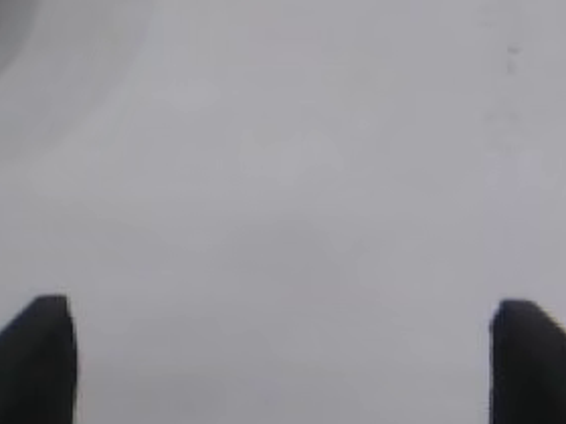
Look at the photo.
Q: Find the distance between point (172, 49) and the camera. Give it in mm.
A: Approximately 469 mm.
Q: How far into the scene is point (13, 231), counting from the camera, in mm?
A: I'd estimate 412 mm.
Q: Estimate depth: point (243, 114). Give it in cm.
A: Roughly 44.6 cm from the viewpoint.
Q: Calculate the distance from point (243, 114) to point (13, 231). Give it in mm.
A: Straight line: 107 mm.
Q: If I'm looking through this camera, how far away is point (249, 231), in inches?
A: Roughly 16.1 in.
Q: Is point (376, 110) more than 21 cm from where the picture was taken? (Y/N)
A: Y
